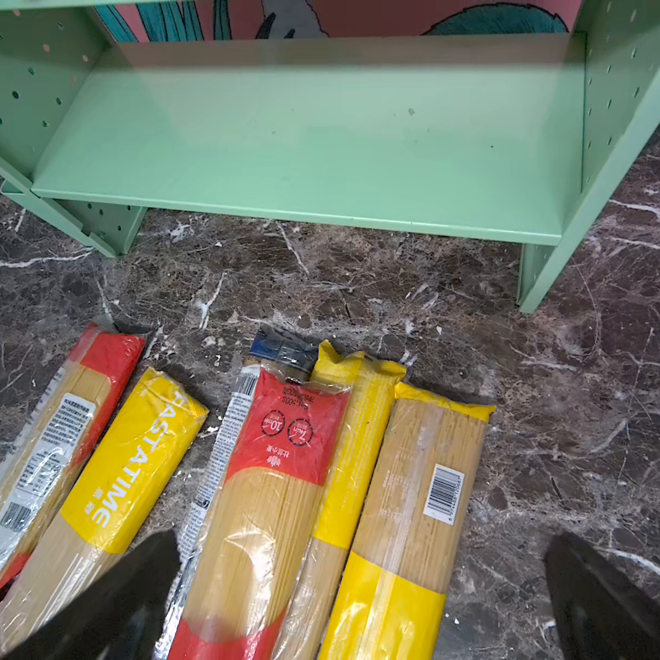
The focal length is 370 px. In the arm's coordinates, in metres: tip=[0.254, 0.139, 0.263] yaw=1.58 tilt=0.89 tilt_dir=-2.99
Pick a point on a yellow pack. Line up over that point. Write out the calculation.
Yellow pack: pixel (160, 418)
Where the gripper would land: (405, 526)
Gap right in the picture: about -0.234 m
Gap up in the picture: about 0.092 m
Picture right, in the arm's axes = (cos(yaw), sin(yaw)) = (cos(1.58), sin(1.58)) = (-0.009, 1.000)
Picture up, in the arm's axes = (-sin(yaw), cos(yaw)) = (-1.000, -0.009)
Move = gap right * picture right + gap up * picture up = -0.234 * (-0.009, 1.000) + 0.092 * (-1.000, -0.009) = (-0.090, -0.235) m
New position = tip + move = (0.254, 0.139) + (-0.090, -0.235) = (0.164, -0.096) m
Distance to move = sqrt((-0.090)^2 + (-0.235)^2) = 0.252 m
Already lined up (within 0.02 m)? 0.252 >= 0.02, so no
